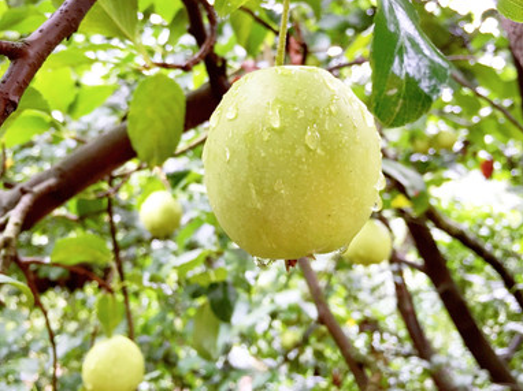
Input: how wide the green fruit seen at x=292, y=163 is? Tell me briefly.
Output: Maybe 2.3 in.
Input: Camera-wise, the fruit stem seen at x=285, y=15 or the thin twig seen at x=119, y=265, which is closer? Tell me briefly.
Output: The fruit stem.
